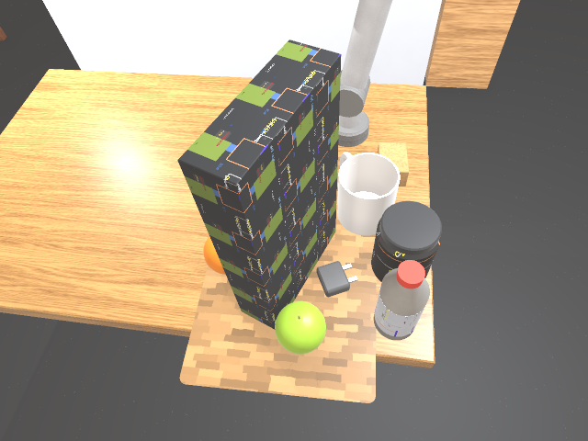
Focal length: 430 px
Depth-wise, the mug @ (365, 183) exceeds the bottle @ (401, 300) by 212 millimetres.
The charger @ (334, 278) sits 620 millimetres from the camera.
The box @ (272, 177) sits 391 millimetres from the camera.
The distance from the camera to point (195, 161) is 352 millimetres.
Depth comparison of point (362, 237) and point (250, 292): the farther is point (362, 237).
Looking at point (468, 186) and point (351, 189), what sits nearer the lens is point (351, 189).
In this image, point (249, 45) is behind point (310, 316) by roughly 437 millimetres.
